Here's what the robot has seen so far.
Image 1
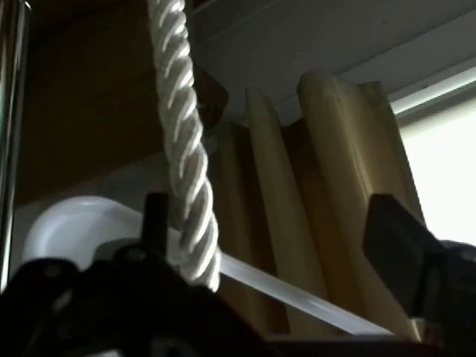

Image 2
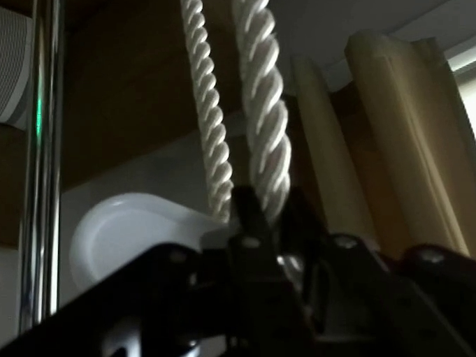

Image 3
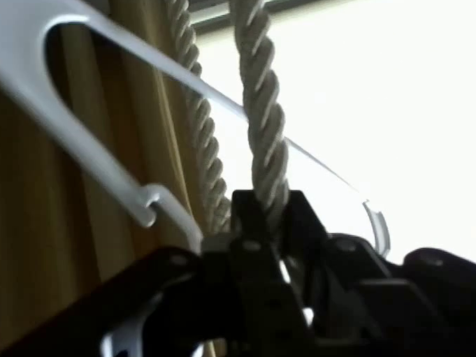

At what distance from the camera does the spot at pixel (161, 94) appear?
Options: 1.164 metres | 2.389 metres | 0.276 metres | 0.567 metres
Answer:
1.164 metres
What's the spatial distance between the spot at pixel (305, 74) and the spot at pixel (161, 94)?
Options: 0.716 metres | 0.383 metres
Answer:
0.383 metres
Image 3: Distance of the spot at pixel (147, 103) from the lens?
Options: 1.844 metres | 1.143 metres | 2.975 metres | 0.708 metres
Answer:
1.143 metres
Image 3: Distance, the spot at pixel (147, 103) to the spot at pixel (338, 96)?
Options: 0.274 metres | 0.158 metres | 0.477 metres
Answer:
0.477 metres
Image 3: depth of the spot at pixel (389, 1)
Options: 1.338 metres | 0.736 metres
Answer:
1.338 metres
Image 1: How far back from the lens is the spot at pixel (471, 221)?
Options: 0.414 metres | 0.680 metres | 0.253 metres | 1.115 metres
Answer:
1.115 metres
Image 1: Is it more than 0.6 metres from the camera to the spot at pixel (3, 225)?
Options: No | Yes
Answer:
No
